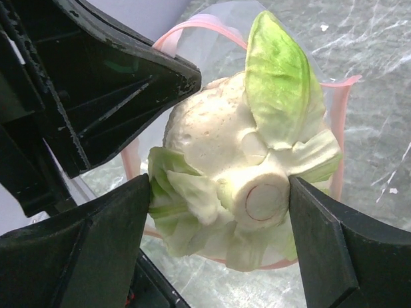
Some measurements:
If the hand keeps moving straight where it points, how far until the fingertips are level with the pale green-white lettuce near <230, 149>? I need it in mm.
8 millimeters from the fingertips.
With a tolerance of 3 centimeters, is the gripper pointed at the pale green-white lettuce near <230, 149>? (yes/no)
yes
